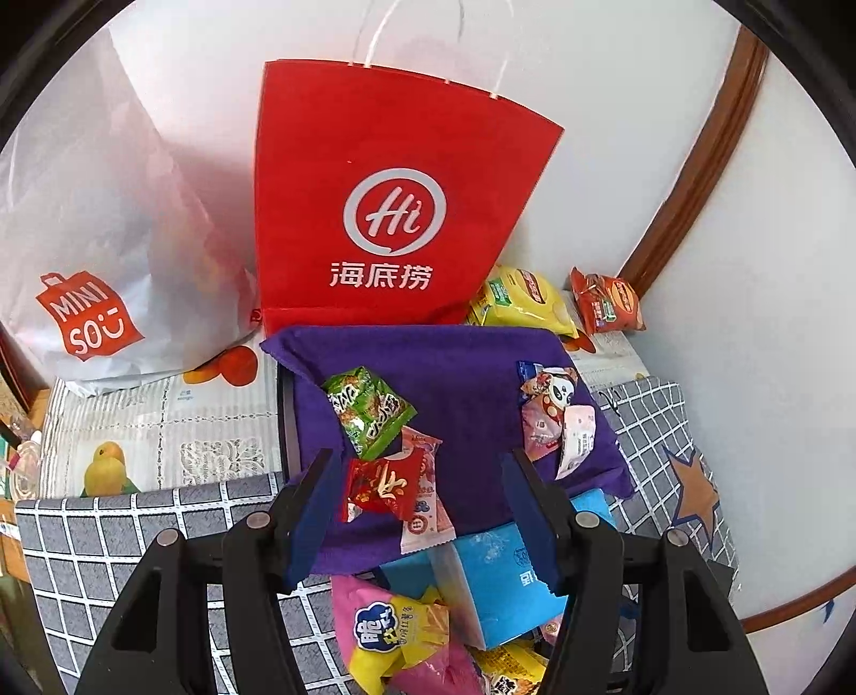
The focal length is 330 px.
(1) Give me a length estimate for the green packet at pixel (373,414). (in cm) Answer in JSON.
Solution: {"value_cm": 7.6}
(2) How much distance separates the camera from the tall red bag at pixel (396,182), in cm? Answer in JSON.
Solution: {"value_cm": 22.0}
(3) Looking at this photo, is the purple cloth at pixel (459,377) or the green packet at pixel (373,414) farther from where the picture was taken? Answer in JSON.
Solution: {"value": "purple cloth"}
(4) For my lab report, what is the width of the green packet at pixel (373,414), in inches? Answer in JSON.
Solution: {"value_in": 2.1}
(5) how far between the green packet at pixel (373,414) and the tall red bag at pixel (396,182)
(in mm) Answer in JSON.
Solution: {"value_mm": 185}
